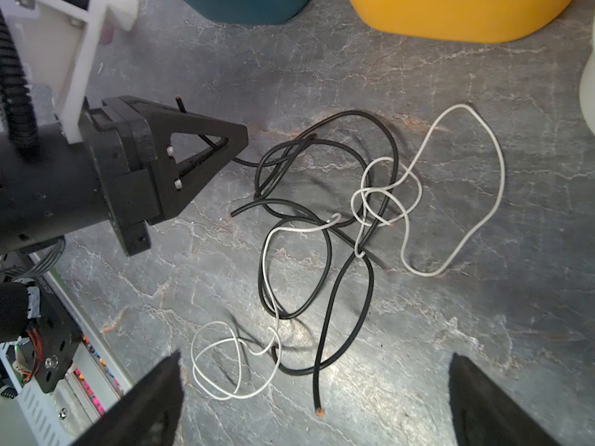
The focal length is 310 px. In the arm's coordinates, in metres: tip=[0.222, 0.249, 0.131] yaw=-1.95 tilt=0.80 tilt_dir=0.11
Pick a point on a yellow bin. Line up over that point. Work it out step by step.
Yellow bin: at (491, 4)
Spot straight below the gripper: (391, 319)
Gap right in the image ≈ 0.070 m
Gap up in the image ≈ 0.153 m
Image right, in the arm's axes = (cos(yaw), sin(yaw)) = (cos(-1.95), sin(-1.95)) = (-0.370, -0.929)
Image up, in the arm's axes = (-sin(yaw), cos(yaw)) = (0.929, -0.370)
Move = gap right * image right + gap up * image up = 0.070 * (-0.370, -0.929) + 0.153 * (0.929, -0.370) = (0.116, -0.122) m
Goal = tip + move = (0.222, 0.249) + (0.116, -0.122) = (0.338, 0.127) m
Distance to move = sqrt(0.116^2 + (-0.122)^2) = 0.168 m
Lined up already (within 0.02 m)? 0.168 >= 0.02, so no
